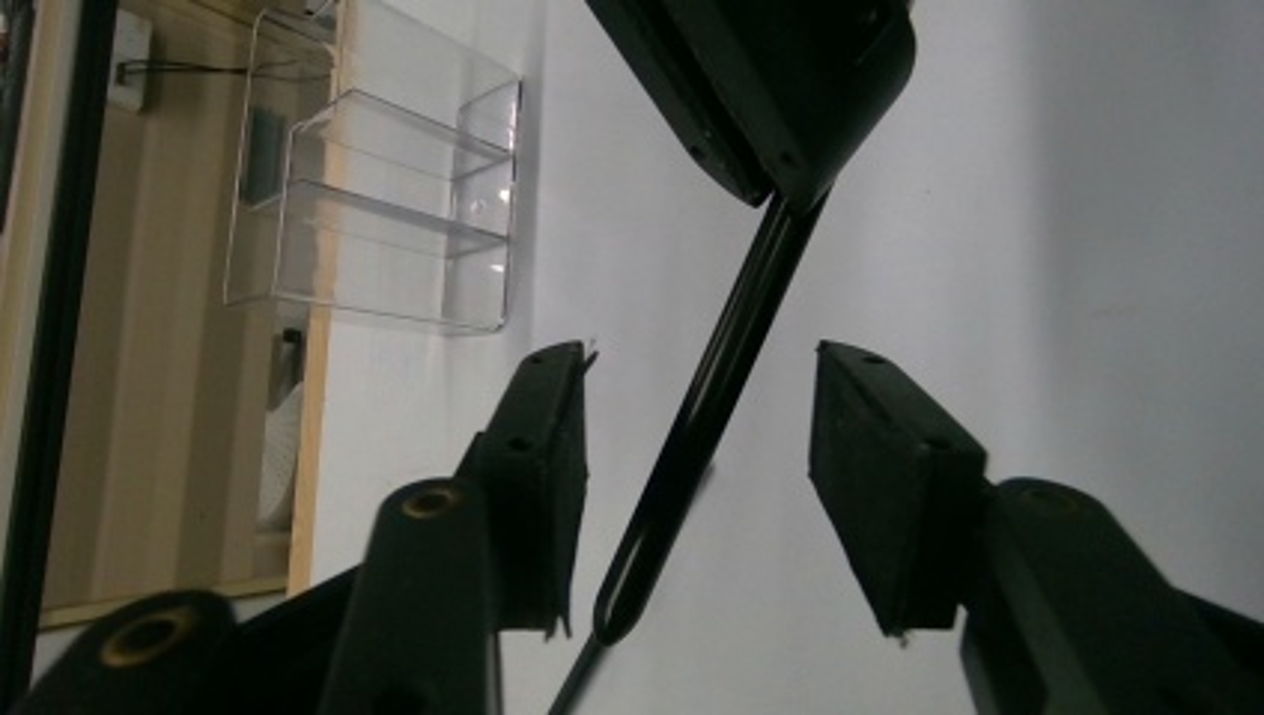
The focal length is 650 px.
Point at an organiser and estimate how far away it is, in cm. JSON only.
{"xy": [380, 120], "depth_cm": 25.6}
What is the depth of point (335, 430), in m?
0.417
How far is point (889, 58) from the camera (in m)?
0.079
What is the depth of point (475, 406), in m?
0.312
